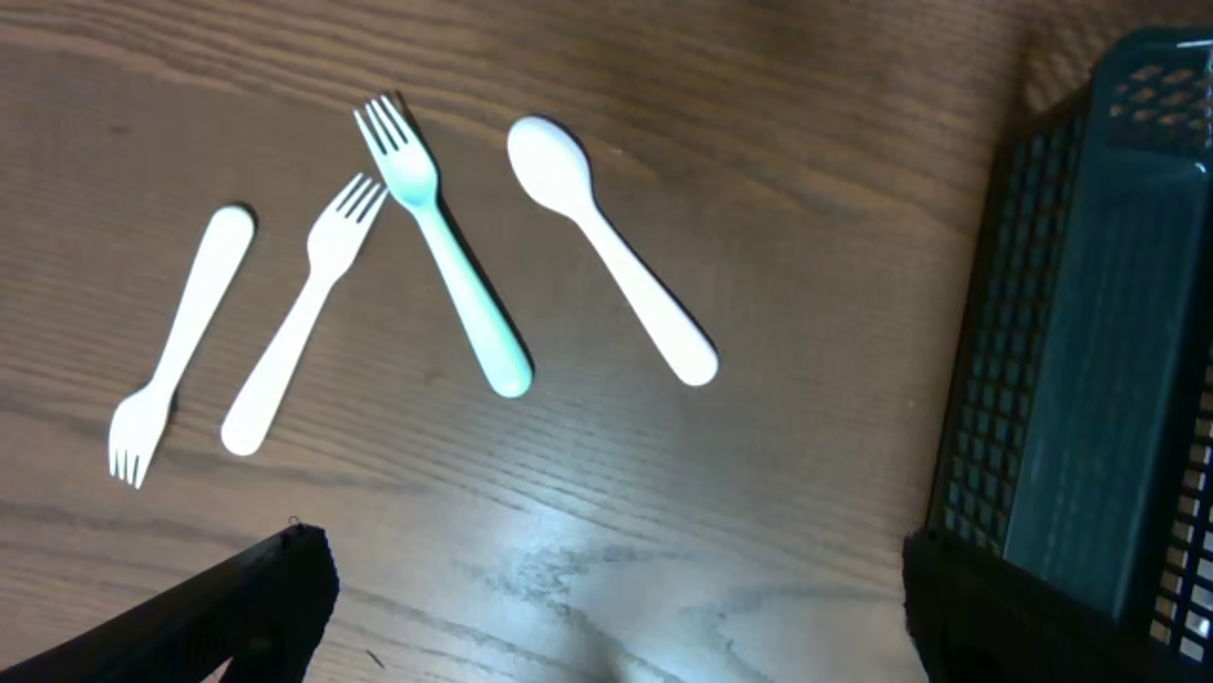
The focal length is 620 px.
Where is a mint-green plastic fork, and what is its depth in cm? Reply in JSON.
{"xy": [393, 141], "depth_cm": 30.9}
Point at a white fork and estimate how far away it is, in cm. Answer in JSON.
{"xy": [343, 224], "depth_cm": 31.2}
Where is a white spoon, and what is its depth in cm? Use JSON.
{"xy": [550, 162], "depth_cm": 30.6}
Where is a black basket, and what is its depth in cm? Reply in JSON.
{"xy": [1071, 477], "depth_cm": 30.3}
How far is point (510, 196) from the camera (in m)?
0.312
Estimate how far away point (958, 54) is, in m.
0.299
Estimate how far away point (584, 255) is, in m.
0.312
